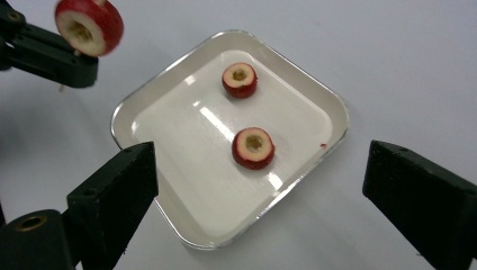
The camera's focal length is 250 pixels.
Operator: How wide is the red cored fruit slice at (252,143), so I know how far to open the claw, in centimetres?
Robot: Approx. 2.9 cm.
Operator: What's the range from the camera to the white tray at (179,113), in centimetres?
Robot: Approx. 21.7 cm.
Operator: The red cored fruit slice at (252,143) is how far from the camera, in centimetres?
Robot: Approx. 17.6 cm.
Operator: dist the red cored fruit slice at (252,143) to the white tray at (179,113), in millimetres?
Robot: Approx. 79 mm.
